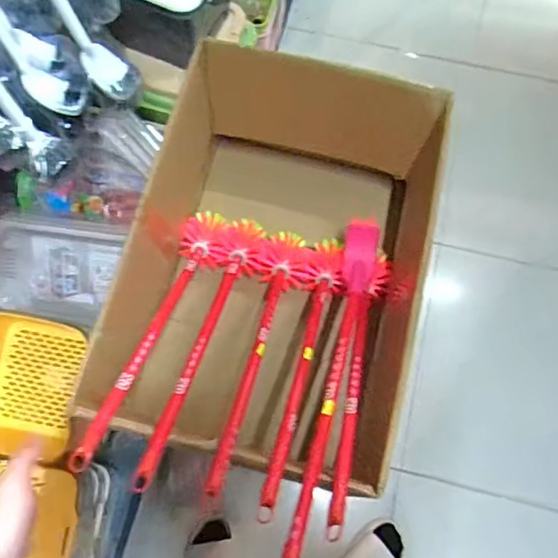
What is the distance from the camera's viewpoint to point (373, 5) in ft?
7.150

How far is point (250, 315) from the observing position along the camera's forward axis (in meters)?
1.027

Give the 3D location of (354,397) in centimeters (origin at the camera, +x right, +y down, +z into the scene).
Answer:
(10.0, 15.7, 73.1)

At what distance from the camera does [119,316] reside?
2.385 feet

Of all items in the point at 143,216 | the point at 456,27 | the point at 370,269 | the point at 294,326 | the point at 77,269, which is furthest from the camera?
the point at 456,27

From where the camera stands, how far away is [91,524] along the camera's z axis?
1.008 m

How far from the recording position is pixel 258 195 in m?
1.082

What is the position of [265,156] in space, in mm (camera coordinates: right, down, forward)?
(-25, -235, 1059)

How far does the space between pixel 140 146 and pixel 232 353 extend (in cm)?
46.6

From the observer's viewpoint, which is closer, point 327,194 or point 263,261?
point 263,261

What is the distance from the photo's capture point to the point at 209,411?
1046 mm

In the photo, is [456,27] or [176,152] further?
[456,27]

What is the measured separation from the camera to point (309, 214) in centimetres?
106.3

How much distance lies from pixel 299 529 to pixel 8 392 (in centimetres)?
67.6

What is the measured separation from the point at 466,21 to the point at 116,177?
1.474 meters

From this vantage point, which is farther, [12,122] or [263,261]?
[263,261]

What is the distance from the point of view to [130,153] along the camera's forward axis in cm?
110.5

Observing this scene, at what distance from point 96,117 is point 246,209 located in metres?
0.337

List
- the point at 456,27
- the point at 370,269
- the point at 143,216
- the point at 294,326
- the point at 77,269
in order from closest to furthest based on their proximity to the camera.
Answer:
1. the point at 143,216
2. the point at 370,269
3. the point at 294,326
4. the point at 77,269
5. the point at 456,27

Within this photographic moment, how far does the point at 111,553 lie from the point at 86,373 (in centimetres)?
66.2

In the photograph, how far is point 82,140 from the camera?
1.181 metres

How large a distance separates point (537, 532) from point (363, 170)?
108.4cm

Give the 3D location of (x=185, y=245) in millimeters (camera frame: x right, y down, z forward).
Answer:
(-160, -57, 947)
